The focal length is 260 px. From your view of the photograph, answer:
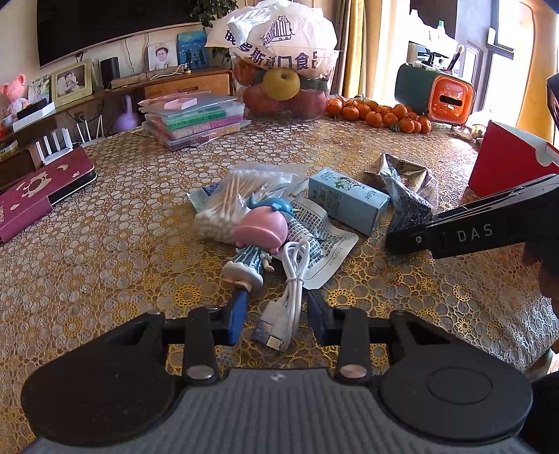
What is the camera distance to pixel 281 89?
0.42 metres

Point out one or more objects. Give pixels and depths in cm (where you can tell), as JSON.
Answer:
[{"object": "white cable", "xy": [290, 279]}, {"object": "table", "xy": [105, 244], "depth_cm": 20.9}]

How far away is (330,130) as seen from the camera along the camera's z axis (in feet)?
1.43

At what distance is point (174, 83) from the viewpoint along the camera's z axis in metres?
1.24

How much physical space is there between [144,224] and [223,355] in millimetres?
156

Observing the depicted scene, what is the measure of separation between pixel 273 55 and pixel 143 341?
0.45 m

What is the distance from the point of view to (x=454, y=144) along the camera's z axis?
46.0 cm

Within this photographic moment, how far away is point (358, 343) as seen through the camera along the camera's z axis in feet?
0.24

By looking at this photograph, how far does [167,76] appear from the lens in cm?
124.7

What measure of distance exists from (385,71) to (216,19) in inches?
44.08

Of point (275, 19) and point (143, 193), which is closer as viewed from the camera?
point (143, 193)

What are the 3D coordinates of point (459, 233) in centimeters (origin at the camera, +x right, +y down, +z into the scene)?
(10.2, 0.1, 12.0)

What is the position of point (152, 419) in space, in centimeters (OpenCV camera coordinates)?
(-2.6, 3.9, 3.9)

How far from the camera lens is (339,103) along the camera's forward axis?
0.49 m

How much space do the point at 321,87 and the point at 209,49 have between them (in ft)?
4.87

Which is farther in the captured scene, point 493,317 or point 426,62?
point 426,62

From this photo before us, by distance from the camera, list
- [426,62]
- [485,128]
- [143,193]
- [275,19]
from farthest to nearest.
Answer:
[426,62] > [485,128] > [275,19] > [143,193]

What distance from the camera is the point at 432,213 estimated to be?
0.19 meters
